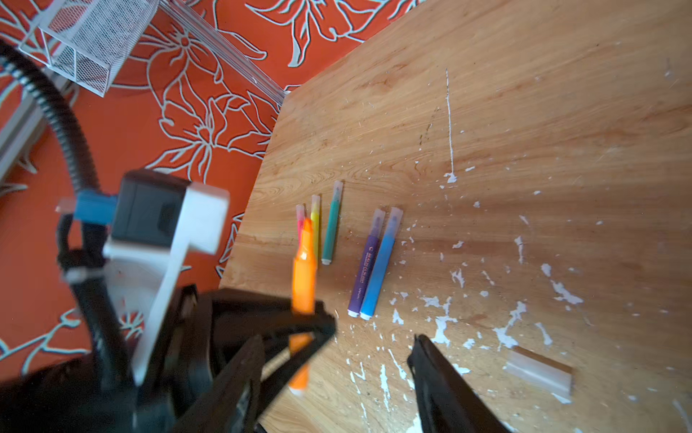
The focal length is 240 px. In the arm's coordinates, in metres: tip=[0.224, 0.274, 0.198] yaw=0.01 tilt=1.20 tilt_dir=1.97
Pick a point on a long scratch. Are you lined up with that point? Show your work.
Long scratch: pixel (449, 123)
Going straight down, the gripper lands at: (486, 361)
Gap right in the image ≈ 0.036 m (measured in the arm's xy plane; from this camera angle, the point appears left of the landing spot)
Gap up in the image ≈ 0.252 m
Image right, in the arm's axes = (cos(yaw), sin(yaw)) = (cos(0.01), sin(0.01)) = (1.000, 0.010)
Image up, in the arm's axes = (-sin(yaw), cos(yaw)) = (-0.010, 1.000)
Move = gap right × image right + gap up × image up = 0.036 × (1.000, 0.010) + 0.252 × (-0.010, 1.000) = (0.033, 0.252) m
Target = tip + move = (0.224, 0.274) + (0.033, 0.252) = (0.257, 0.526) m
Distance to move = √(0.033² + 0.252²) = 0.254 m
Lined up (within 0.02 m)? 0.254 ≥ 0.02, so no
